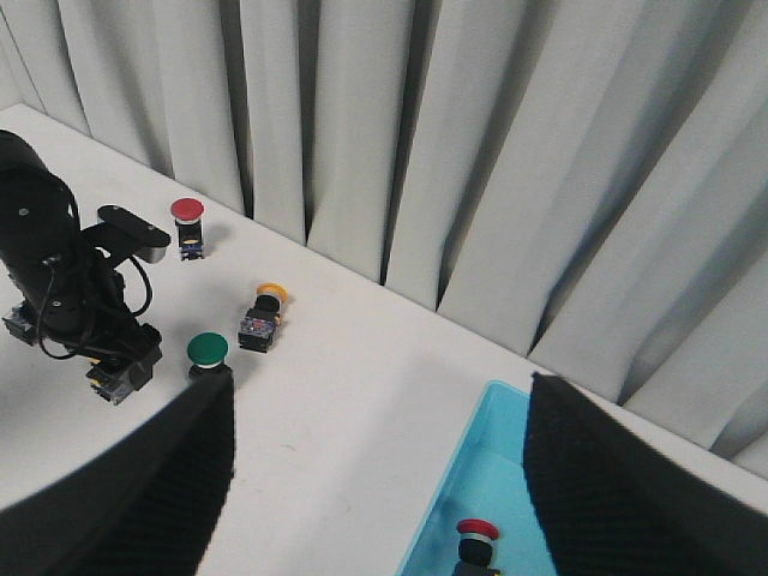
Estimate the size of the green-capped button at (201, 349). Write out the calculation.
Actual size: about 3.8 cm
Edge pixels: (187, 349), (227, 349)
Size in pixels = 227 - 187 = 40 px
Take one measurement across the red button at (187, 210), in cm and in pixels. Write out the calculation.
Actual size: about 3.8 cm
Edge pixels: (171, 210), (203, 210)
Size in pixels = 203 - 171 = 32 px
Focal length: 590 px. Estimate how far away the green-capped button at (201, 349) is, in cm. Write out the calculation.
Depth = focal length * actual size / size in pixels = 590 * 3.8 / 40 = 56.0 cm
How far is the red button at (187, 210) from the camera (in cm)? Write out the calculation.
Depth = focal length * actual size / size in pixels = 590 * 3.8 / 32 = 70.1 cm
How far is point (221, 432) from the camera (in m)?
0.10
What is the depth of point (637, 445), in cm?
8.7
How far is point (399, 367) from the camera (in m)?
0.70
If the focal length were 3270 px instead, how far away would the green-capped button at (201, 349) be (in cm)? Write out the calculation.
Depth = focal length * actual size / size in pixels = 3270 * 3.8 / 40 = 310.6 cm
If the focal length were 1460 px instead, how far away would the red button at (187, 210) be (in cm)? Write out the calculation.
Depth = focal length * actual size / size in pixels = 1460 * 3.8 / 32 = 173.4 cm
